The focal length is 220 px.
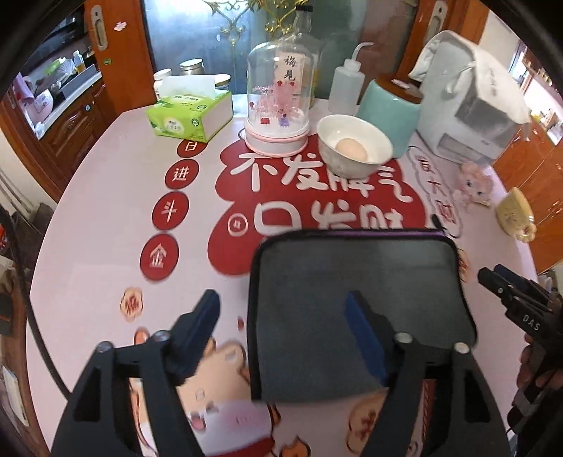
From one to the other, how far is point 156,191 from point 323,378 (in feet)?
1.069

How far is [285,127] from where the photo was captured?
0.957 feet

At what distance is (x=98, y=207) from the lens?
0.865 ft

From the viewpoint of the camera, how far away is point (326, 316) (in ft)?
0.685

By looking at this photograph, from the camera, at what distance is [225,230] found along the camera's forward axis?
0.259 meters

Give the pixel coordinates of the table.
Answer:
[88, 282]

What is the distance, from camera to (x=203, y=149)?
32.5cm

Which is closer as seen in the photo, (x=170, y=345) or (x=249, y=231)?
(x=170, y=345)

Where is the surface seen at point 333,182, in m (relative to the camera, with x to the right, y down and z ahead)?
(0.079, -0.081, 0.304)

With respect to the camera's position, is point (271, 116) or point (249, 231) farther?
point (271, 116)

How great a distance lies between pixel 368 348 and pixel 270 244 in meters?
0.178

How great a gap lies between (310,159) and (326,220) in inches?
4.57

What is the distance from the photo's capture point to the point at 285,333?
0.202 meters

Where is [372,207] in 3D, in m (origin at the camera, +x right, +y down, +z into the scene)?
(0.133, -0.045, 0.290)

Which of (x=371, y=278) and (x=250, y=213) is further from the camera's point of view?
(x=250, y=213)

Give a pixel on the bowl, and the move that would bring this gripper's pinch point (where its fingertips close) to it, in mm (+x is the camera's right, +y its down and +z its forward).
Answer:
(353, 146), offset (107, -168, 151)

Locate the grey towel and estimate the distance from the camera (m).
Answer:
(314,310), 0.210 m

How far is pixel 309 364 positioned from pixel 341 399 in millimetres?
57

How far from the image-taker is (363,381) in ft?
0.583

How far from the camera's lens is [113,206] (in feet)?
0.872
